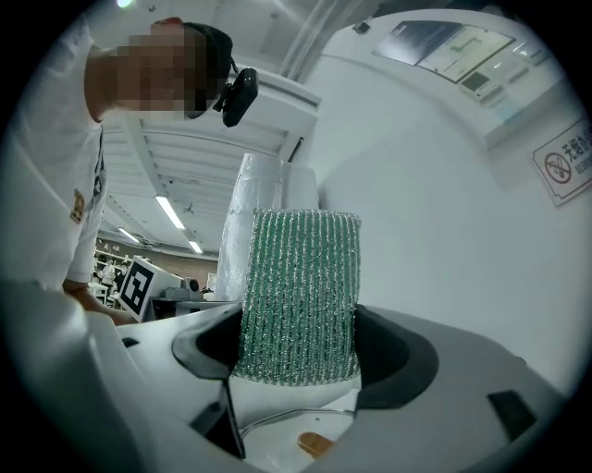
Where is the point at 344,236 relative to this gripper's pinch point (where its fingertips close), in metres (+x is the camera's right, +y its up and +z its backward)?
(0.045, 0.053, -0.003)

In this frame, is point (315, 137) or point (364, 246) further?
point (315, 137)

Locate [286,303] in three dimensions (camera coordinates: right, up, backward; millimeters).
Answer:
(-8, -50, -99)

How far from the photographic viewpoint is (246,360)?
8.4 cm

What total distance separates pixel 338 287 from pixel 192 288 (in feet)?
0.633

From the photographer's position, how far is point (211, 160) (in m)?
1.522

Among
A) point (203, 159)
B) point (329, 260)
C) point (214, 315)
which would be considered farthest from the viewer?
point (203, 159)

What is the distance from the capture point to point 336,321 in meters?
0.097

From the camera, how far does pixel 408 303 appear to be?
0.873 ft

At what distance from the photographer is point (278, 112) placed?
886mm

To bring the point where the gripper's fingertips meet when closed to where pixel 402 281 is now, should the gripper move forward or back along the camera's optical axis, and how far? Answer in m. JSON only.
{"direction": "forward", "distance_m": 0.188}

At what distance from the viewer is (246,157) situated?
0.553 metres

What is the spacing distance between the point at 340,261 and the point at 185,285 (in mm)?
204

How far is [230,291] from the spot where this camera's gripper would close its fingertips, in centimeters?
31.9

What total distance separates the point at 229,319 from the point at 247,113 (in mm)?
1374

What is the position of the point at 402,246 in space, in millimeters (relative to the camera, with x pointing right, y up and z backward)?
(275, -25, -314)

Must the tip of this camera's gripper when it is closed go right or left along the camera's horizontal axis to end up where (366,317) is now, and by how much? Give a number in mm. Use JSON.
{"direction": "right", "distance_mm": 56}

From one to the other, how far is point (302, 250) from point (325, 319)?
2.22 inches

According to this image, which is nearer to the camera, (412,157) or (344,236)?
(344,236)

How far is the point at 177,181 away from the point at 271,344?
8.724 feet

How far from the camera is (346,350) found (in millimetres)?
90

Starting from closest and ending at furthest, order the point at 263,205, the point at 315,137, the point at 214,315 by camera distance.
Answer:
1. the point at 214,315
2. the point at 263,205
3. the point at 315,137

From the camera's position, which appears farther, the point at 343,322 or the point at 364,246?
the point at 364,246

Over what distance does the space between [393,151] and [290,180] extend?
0.414m

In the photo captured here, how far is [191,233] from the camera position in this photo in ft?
10.765

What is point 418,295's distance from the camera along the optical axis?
25.1cm

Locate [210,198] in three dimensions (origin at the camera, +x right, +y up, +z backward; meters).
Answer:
(-1.535, 0.682, -2.189)
